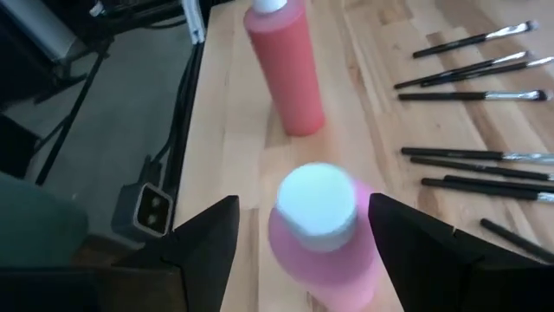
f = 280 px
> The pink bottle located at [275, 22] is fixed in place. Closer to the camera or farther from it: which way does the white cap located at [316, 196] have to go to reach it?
farther
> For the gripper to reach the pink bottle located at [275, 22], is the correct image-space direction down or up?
up
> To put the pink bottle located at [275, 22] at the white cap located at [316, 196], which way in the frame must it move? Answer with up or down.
down
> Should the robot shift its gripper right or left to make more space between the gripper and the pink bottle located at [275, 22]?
right
